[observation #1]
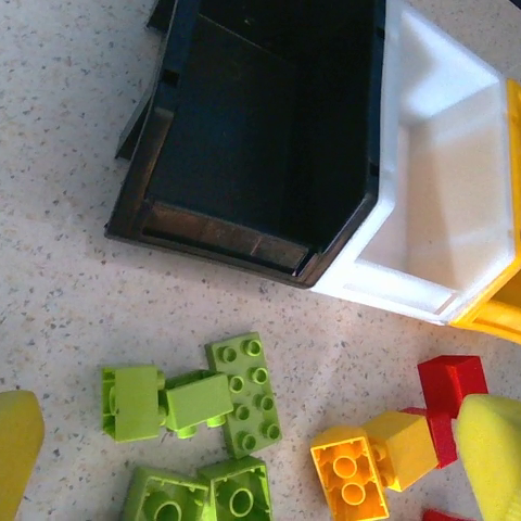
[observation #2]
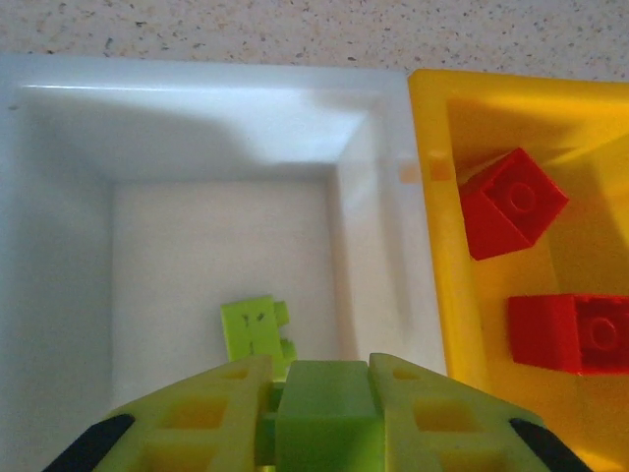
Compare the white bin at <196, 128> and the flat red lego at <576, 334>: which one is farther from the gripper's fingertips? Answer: The flat red lego.
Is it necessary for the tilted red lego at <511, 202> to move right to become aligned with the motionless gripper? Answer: No.
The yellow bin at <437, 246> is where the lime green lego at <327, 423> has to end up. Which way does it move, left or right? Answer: Right.
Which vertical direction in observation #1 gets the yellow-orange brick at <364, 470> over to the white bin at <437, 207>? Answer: Up.
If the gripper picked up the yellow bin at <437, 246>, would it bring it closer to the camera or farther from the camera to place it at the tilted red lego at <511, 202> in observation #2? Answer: Farther.
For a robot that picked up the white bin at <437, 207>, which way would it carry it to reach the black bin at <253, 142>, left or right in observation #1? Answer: Left.
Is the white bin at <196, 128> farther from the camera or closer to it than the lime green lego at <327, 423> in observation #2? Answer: Farther.
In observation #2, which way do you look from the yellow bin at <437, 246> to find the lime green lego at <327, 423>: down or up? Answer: Down.
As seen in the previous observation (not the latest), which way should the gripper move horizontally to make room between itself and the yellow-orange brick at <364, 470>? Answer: Left.
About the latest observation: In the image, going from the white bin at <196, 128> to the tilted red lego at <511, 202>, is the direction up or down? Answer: Down.
